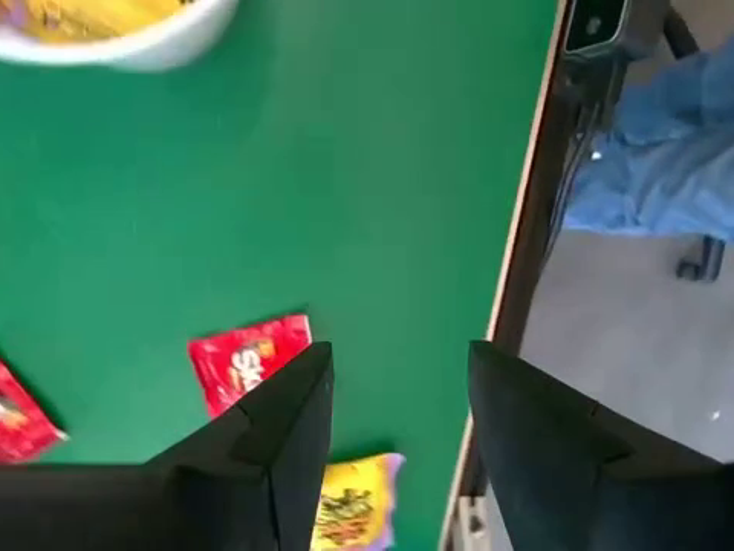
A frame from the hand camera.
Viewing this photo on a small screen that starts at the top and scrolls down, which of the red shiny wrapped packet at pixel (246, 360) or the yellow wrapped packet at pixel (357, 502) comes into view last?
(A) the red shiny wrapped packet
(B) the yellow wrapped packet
B

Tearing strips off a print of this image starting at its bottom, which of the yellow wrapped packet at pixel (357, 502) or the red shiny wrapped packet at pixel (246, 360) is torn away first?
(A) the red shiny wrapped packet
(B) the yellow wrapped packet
B

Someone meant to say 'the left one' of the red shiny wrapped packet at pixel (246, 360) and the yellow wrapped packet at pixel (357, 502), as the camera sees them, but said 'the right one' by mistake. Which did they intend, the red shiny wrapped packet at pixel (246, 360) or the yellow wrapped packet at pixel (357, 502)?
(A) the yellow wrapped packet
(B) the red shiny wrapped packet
B

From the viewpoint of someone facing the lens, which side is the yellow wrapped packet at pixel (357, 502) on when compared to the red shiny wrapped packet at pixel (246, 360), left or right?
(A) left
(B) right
A

